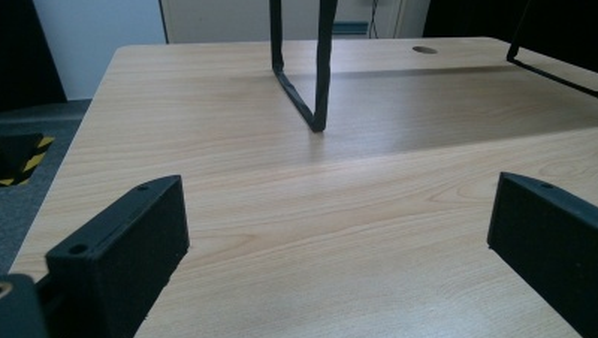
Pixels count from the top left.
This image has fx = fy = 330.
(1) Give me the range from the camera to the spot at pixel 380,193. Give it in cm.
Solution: approximately 23.7 centimeters
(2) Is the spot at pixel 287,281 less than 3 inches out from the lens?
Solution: no
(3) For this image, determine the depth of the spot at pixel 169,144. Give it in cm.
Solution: approximately 27.6 centimeters
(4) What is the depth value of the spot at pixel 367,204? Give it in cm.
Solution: approximately 22.6 centimeters
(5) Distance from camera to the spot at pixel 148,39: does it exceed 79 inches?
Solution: no
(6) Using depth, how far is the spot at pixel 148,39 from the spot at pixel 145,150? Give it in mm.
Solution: approximately 1438 millimeters
